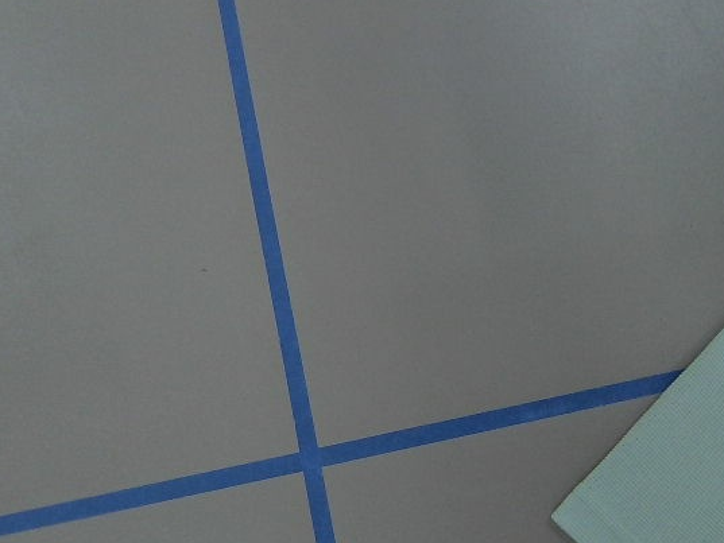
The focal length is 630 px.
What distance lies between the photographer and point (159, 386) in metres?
0.34

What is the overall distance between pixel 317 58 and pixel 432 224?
0.398 feet

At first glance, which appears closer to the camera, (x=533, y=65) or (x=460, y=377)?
(x=460, y=377)

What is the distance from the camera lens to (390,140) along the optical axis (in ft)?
1.20

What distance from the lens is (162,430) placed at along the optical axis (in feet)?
1.09

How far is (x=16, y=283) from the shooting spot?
0.35 meters

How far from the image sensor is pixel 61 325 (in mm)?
343

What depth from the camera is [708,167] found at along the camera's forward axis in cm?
36.3

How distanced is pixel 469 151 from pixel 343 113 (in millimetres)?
77

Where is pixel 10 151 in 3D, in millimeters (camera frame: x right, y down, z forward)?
(-204, -69, 360)

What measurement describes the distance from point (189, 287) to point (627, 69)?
28.6 centimetres

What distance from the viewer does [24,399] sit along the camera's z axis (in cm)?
33.6

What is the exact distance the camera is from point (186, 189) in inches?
14.07

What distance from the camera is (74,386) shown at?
1.107ft

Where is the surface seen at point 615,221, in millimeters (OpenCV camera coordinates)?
(144, -28, 357)

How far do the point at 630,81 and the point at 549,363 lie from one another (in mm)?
175

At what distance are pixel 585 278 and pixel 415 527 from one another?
163mm

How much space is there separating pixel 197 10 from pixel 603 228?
0.893ft

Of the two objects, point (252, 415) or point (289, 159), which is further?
point (289, 159)

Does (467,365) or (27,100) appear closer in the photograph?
(467,365)

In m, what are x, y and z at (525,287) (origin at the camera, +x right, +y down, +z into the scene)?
(0.091, 0.009, 0.350)
